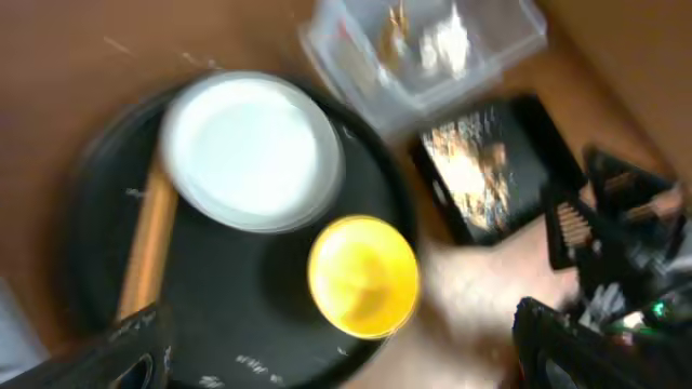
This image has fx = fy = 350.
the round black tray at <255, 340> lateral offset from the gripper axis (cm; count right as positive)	-9.0
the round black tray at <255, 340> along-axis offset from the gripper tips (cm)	17.7
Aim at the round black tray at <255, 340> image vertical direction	down
